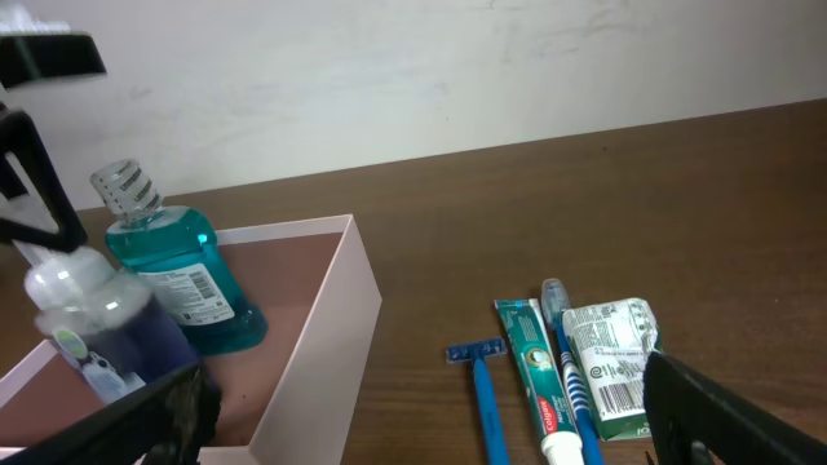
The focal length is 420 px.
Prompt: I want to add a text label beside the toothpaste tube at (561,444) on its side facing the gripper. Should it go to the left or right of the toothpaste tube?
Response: left

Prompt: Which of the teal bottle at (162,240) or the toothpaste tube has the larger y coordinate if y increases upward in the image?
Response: the teal bottle

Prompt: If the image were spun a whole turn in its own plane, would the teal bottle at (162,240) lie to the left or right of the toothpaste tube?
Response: left

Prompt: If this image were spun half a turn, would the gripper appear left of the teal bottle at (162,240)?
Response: yes

